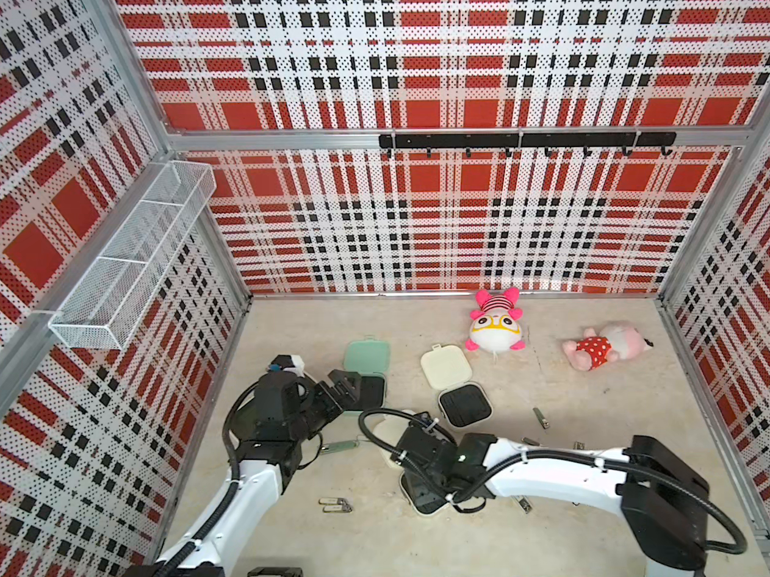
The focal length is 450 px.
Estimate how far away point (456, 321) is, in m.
1.175
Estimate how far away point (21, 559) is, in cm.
60.8
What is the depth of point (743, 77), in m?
0.845
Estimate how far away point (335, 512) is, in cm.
86.3
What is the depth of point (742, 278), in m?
0.977
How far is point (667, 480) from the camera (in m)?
0.510
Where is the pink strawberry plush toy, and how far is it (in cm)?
(592, 352), 103.6 cm
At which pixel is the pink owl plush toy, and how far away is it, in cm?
(495, 326), 106.5 cm
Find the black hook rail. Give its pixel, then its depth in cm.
(467, 142), 90.0 cm
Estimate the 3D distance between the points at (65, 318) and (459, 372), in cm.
72.6
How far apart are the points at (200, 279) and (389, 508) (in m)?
0.705
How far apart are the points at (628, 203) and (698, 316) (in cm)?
35.0
